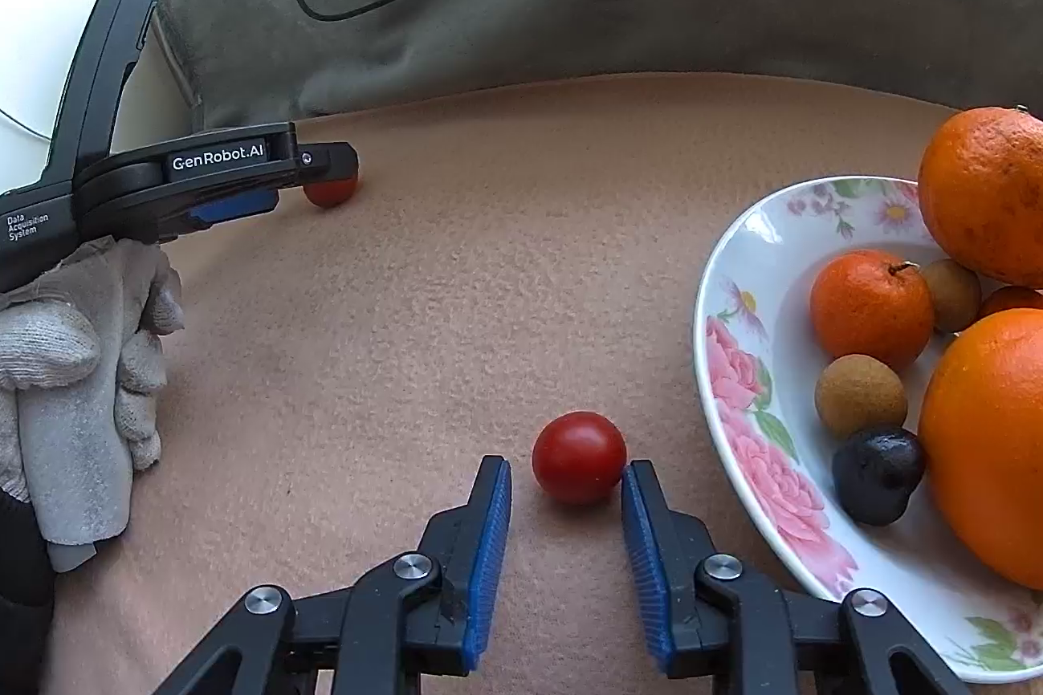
* **the small round red tomato seen at (x=581, y=455) aperture needed:** 1 in.
* **the small round red tomato seen at (x=581, y=455) to the floral plate seen at (x=759, y=360) dist:** 2 in.
* **the floral plate depth from viewpoint:** 5 in.
